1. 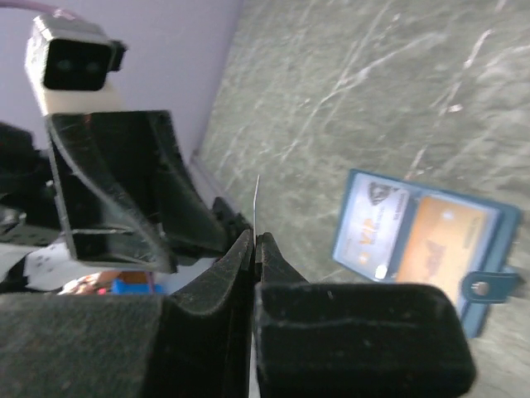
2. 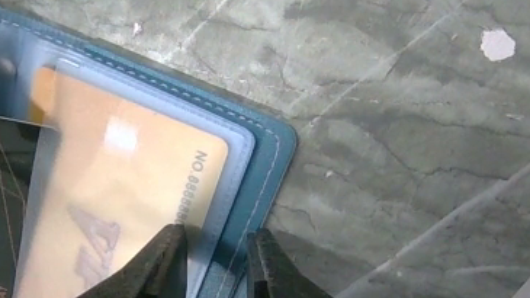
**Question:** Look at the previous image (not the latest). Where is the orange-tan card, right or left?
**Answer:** right

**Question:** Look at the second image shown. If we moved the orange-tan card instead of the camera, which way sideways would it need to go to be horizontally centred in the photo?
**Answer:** right

